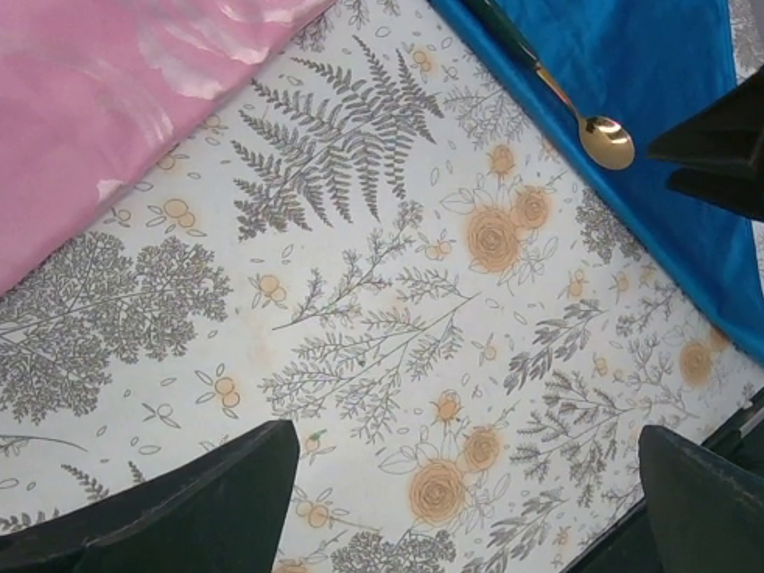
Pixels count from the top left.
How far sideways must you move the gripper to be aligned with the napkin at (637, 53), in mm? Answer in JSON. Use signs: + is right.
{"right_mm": 131}
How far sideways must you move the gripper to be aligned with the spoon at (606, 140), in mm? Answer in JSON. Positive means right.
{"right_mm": 99}
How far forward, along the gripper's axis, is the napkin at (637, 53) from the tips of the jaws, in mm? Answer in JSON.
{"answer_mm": 418}
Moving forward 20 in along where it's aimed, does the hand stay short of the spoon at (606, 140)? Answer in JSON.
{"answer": false}
